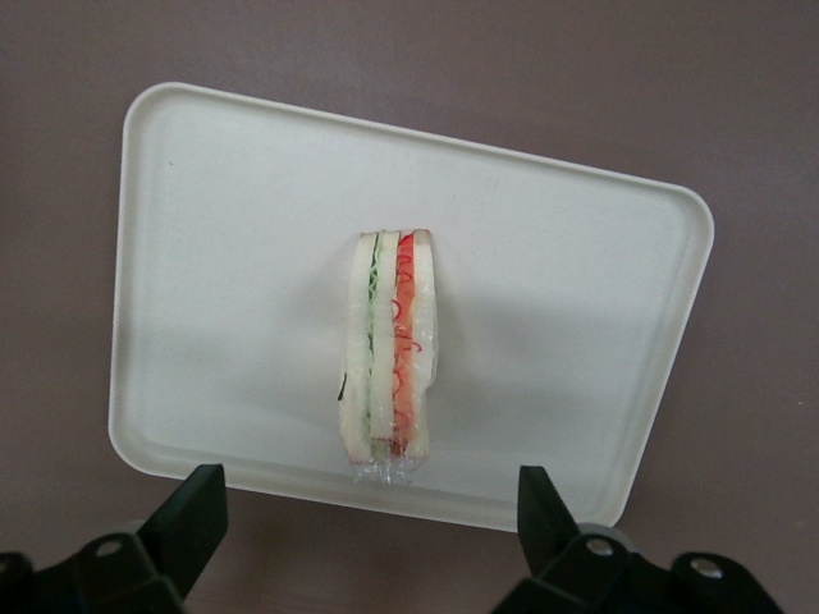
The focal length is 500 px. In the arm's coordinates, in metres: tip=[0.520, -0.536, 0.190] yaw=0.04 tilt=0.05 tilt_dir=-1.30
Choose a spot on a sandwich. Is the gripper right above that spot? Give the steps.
Sandwich: at (388, 357)
Where the gripper would land: (387, 366)
Error right in the picture ≈ 0.001 m
Error up in the picture ≈ 0.004 m
Picture right, in the arm's axes = (cos(yaw), sin(yaw)) = (cos(0.04), sin(0.04)) = (0.999, 0.040)
Picture up, in the arm's axes = (-sin(yaw), cos(yaw)) = (-0.040, 0.999)
Move = error right * picture right + error up * picture up = 0.001 * (0.999, 0.040) + 0.004 * (-0.040, 0.999) = (0.001, 0.004) m
Target = tip + move = (0.520, -0.536) + (0.001, 0.004) = (0.521, -0.532) m
Distance to move = sqrt(0.001^2 + 0.004^2) = 0.004 m
Lined up (within 0.02 m)? 0.004 < 0.02, so yes
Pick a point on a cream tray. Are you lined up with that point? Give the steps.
Cream tray: at (232, 255)
Where the gripper would land: (387, 366)
Error right in the picture ≈ -0.104 m
Error up in the picture ≈ 0.055 m
Picture right, in the arm's axes = (cos(yaw), sin(yaw)) = (cos(0.04), sin(0.04)) = (0.999, 0.040)
Picture up, in the arm's axes = (-sin(yaw), cos(yaw)) = (-0.040, 0.999)
Move = error right * picture right + error up * picture up = -0.104 * (0.999, 0.040) + 0.055 * (-0.040, 0.999) = (-0.106, 0.051) m
Target = tip + move = (0.520, -0.536) + (-0.106, 0.051) = (0.414, -0.485) m
Distance to move = sqrt((-0.106)^2 + 0.051^2) = 0.118 m
Lined up (within 0.02 m)? 0.118 >= 0.02, so no
